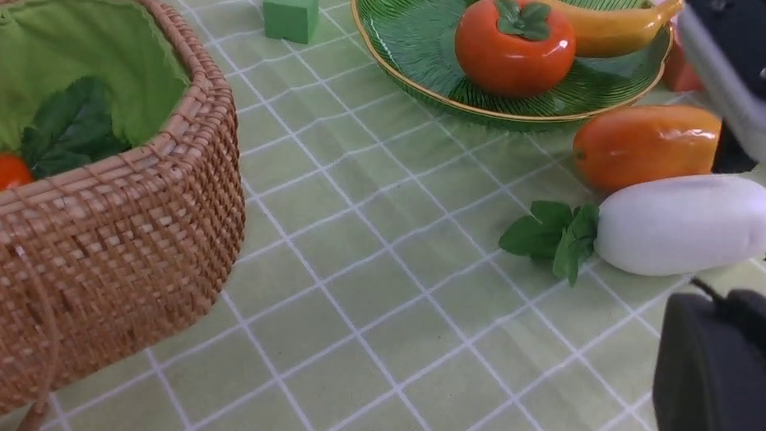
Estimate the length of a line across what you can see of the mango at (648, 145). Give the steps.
Physical span ≈ 4.7 cm
Edge pixels: (640, 106), (655, 180)
Span in pixels = √((655 - 640)² + (180 - 106)²) = 76 px
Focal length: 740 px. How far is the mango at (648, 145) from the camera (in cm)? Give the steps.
Depth = focal length · physical span / span in pixels = 740 · 4.7 / 76 = 45.8 cm
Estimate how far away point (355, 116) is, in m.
0.509
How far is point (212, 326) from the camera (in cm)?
38.9
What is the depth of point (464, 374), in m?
0.384
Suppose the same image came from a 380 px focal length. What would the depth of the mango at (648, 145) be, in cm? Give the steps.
Depth = focal length · physical span / span in pixels = 380 · 4.7 / 76 = 23.5 cm
